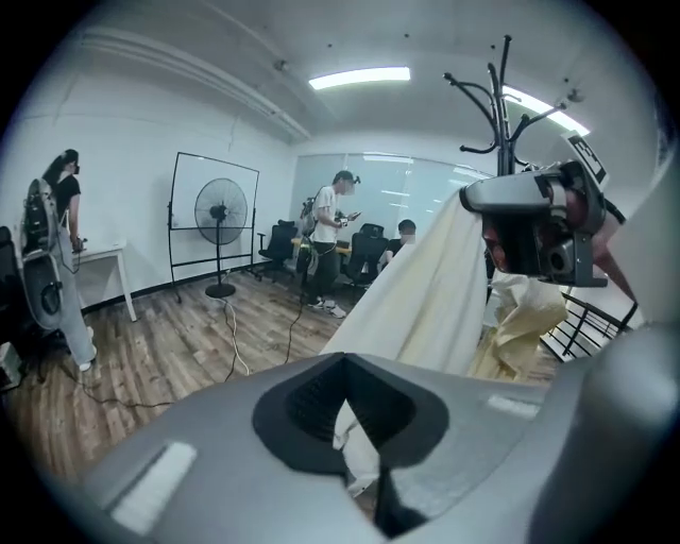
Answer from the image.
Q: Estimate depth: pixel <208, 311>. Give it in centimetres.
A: 143.1
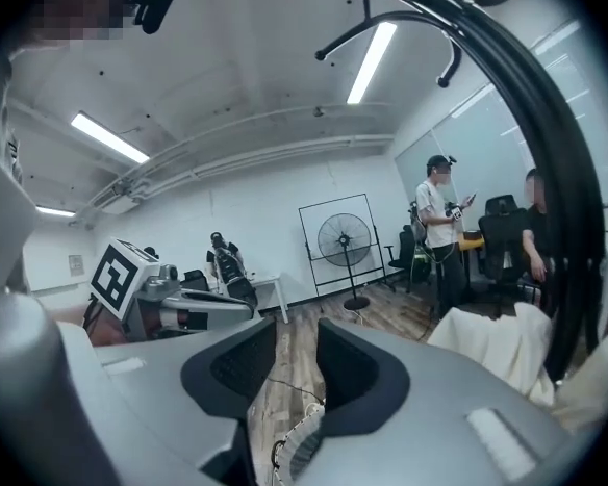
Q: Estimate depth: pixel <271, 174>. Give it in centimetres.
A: 289.4
